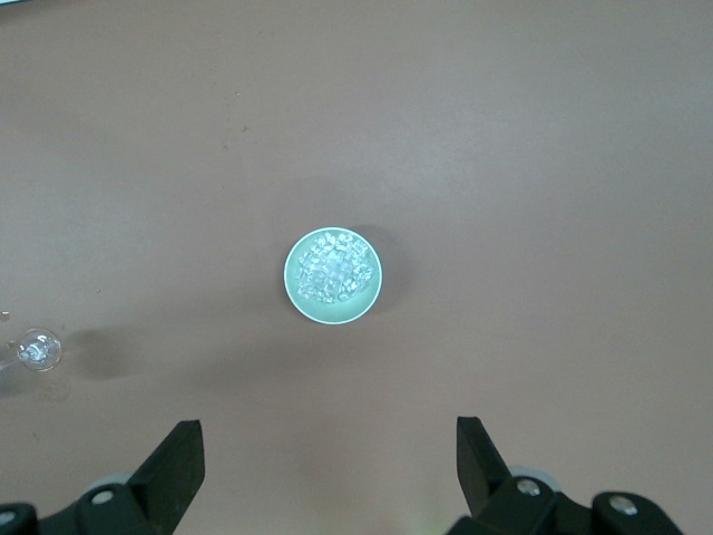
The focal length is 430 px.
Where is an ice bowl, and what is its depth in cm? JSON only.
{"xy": [335, 276], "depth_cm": 61.9}
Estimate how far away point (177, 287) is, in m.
0.652
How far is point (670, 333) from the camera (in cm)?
63.6
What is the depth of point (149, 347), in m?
0.665
